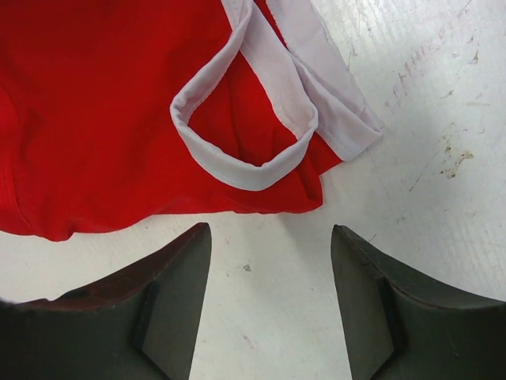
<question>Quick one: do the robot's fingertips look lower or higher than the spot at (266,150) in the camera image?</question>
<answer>Lower.</answer>
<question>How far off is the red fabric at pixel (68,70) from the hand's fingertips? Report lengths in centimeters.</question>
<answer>Approximately 13.2 cm.</answer>
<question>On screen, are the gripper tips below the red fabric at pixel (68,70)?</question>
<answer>Yes.</answer>
